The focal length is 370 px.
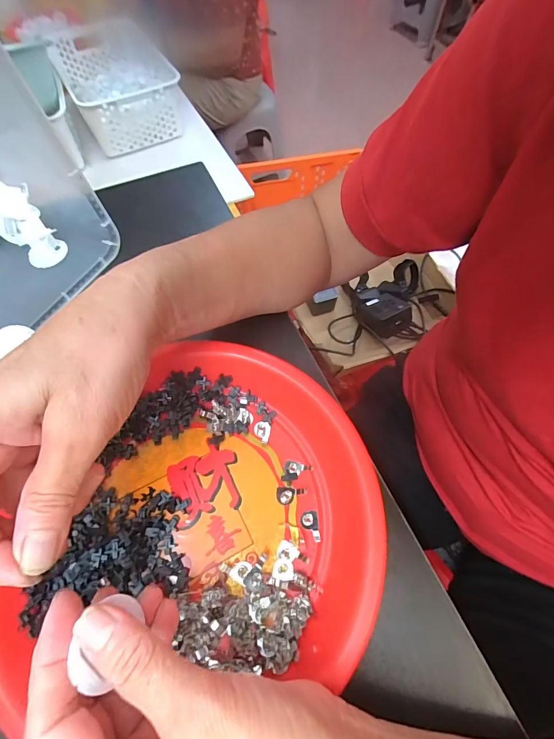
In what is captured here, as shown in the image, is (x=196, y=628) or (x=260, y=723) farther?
(x=196, y=628)

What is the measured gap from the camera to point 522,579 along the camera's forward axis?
33.5 cm

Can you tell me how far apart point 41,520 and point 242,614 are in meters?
0.124

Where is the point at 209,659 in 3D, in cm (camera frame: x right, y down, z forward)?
(-3.6, 15.3, 19.4)

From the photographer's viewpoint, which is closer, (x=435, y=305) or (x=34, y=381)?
(x=34, y=381)

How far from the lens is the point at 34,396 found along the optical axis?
138 millimetres

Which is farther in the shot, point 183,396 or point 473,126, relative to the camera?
point 183,396

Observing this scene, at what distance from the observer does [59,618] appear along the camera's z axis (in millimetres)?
146

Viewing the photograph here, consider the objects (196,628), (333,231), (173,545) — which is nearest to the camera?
(196,628)

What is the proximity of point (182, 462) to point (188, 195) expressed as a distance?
0.270 meters

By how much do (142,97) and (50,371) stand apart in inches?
31.87

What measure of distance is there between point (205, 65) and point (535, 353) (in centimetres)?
164.4

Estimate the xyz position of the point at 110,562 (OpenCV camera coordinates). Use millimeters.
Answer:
(-98, 113, 215)

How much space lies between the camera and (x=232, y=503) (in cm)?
23.6

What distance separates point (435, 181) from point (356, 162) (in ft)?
0.216

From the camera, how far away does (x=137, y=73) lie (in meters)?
0.866

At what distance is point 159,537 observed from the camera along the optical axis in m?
0.225

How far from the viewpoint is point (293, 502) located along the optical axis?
23.8 centimetres

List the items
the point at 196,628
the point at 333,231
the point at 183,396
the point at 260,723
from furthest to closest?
the point at 333,231 > the point at 183,396 > the point at 196,628 > the point at 260,723

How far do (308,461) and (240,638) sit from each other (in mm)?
106

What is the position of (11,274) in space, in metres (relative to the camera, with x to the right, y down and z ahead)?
(-0.233, -0.083, 0.321)

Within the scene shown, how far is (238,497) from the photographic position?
0.781 feet

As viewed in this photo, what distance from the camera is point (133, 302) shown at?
16.7cm
